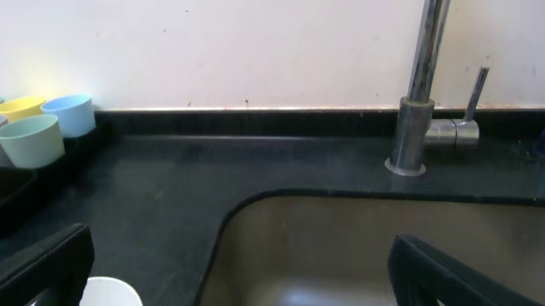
How far are the fingers' ends from the tap seen at (419, 91)? roughly 13.0 in
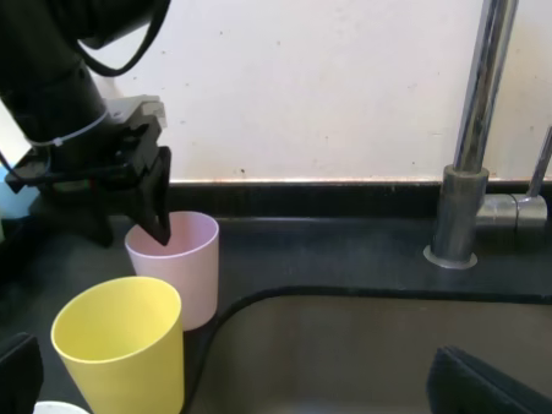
How far are the fingers' ends from the pink cup seen at (180, 272)? roughly 8.1 in
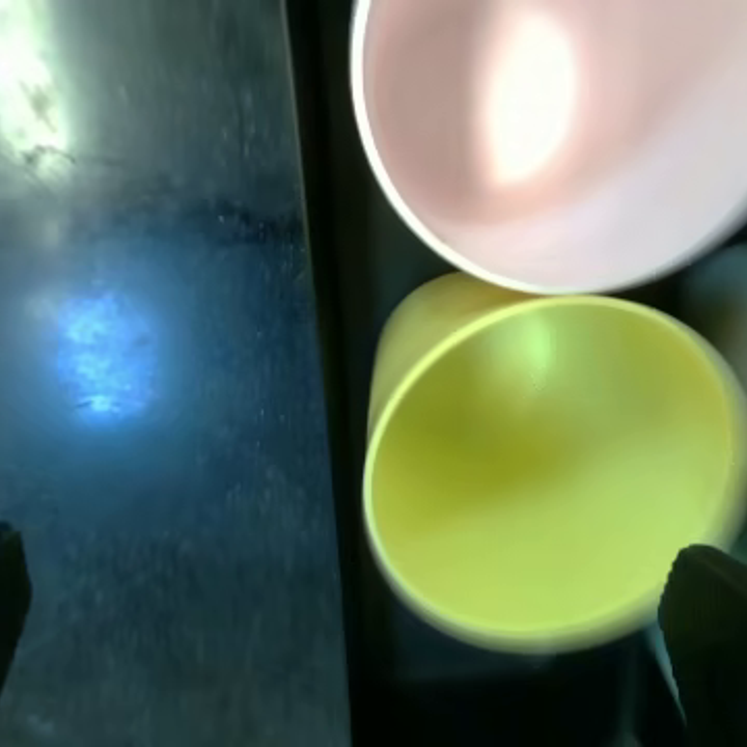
How far are the fingers' ends from the pale pink-looking cup seen at (571, 125)? roughly 6.0 in
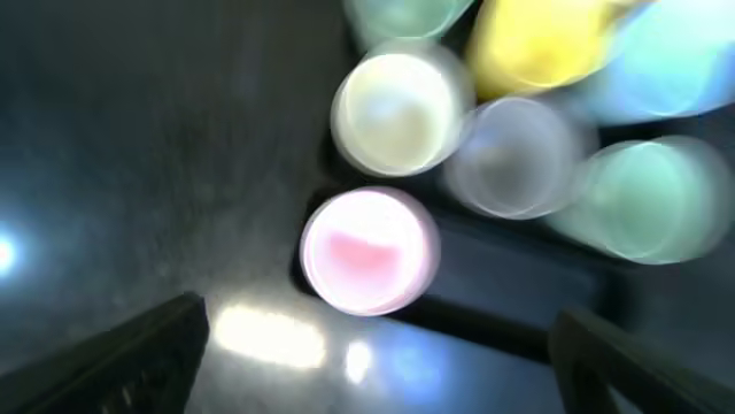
How far are the fingers' ends from the pink cup seen at (368, 250)? roughly 6.0 in
